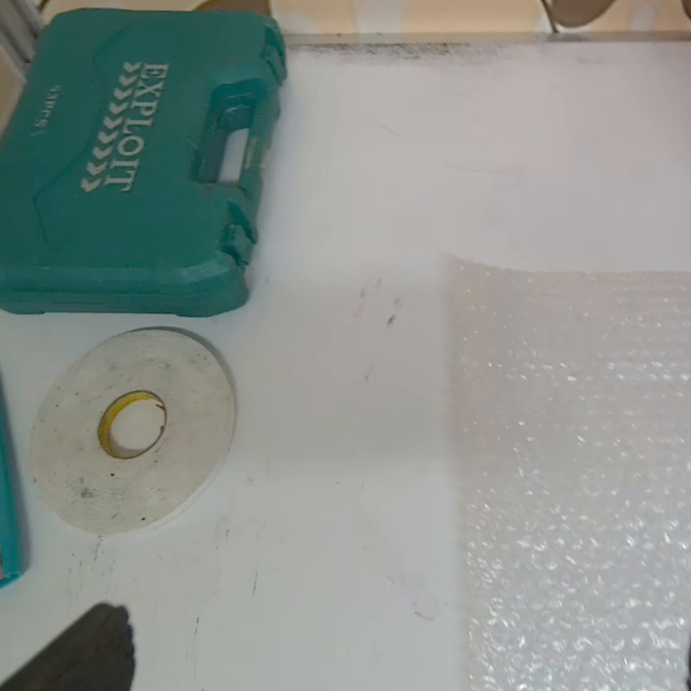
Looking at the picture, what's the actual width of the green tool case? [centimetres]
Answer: It's about 18.3 cm across.
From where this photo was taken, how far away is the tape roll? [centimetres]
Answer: I'd estimate 33.3 cm.
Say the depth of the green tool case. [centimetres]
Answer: 36.6 cm or so.
